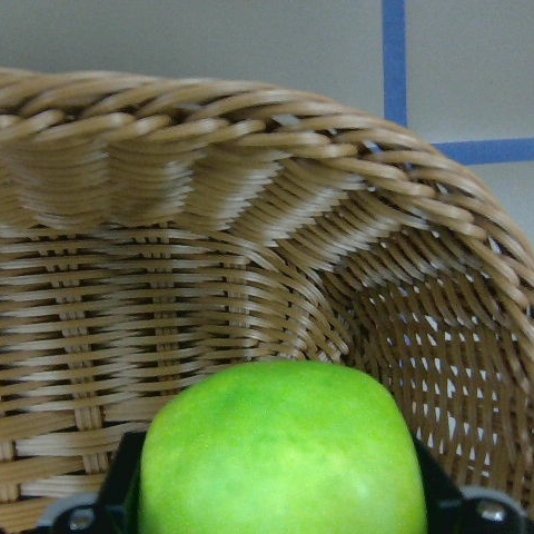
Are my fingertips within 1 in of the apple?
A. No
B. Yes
A
